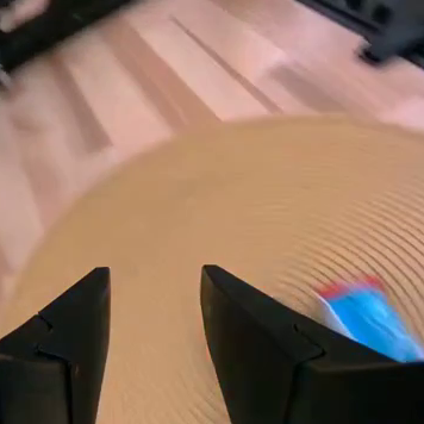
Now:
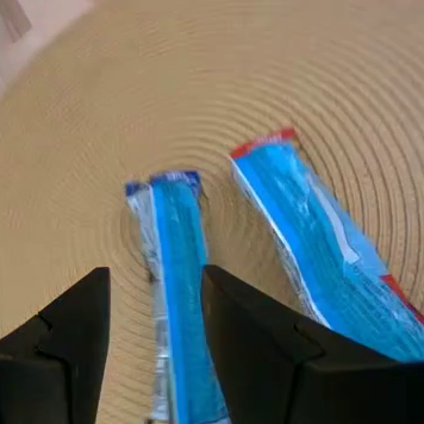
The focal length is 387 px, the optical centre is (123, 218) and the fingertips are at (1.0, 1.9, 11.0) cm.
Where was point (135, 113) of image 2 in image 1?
[217, 237]
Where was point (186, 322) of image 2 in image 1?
out of view
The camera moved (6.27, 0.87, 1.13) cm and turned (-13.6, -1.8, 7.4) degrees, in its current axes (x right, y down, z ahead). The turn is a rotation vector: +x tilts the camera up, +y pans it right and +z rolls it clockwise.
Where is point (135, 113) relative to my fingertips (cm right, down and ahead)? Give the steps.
Same point in image 1: (217, 237)
Lens distortion: small
With the camera's turn undone = (217, 237) rotated by (13.6, 1.8, -7.4) degrees = (228, 131)
Shift in x = 228 - 135 = 93 px
Pixels from centre = 228 - 123 = 105 px
Depth = (focal length × move right - pixels from centre × move ahead) / shift = (387 × 6.27 - 105 × 1.13) / 93 = (2426.49 - 118.65) / 93 = 2307.84 / 93 = 24.8 cm
Right of the camera = (x - centre x) × depth / focal length = (135 - 123) × 24.8 / 387 = 0.8 cm
Down from the camera = (y - centre y) × depth / focal length = (113 - 218) × 24.8 / 387 = -6.7 cm
Offset = (right, down, depth) - fingertips = (0.8, -6.7, 24.8) - (1.0, 1.9, 11.0) = (-0.2, -8.6, 13.8) cm
Would closing now pinch that exact spot? no
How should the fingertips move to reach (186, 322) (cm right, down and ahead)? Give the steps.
Same point in image 1: out of view, so can't triangulate
Depth ≈ 17.3 cm
Right of the camera = (x - centre x) × depth / focal length = (186 - 123) × 17.3 / 387 = 2.8 cm
Down from the camera = (y - centre y) × depth / focal length = (322 - 218) × 17.3 / 387 = 4.6 cm
Offset = (right, down, depth) - fingertips = (2.8, 4.6, 17.3) - (1.0, 1.9, 11.0) = (1.8, 2.7, 6.3) cm
Would closing now pinch that exact spot? no
